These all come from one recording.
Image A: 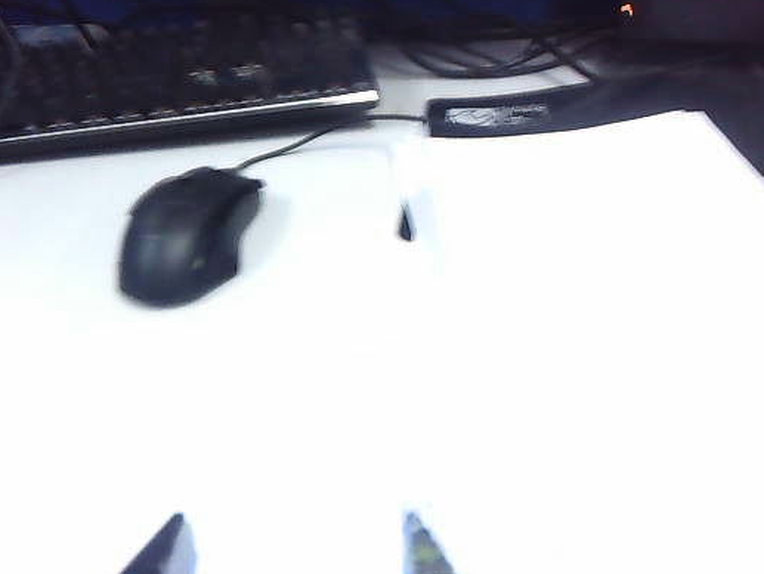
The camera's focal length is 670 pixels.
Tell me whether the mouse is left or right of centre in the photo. left
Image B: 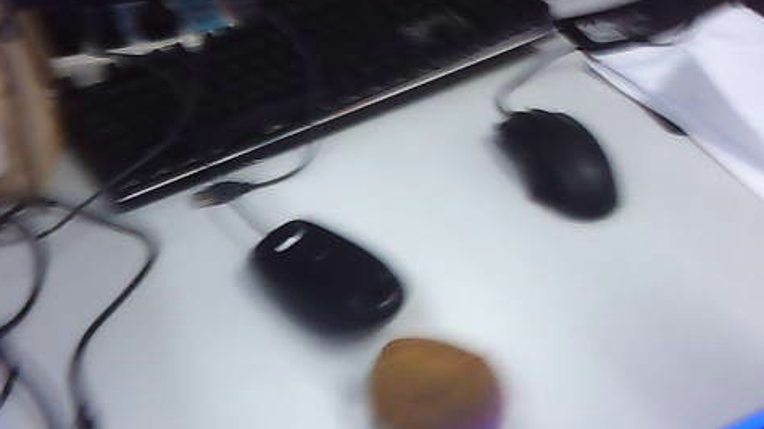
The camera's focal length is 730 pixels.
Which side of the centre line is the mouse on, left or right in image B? right
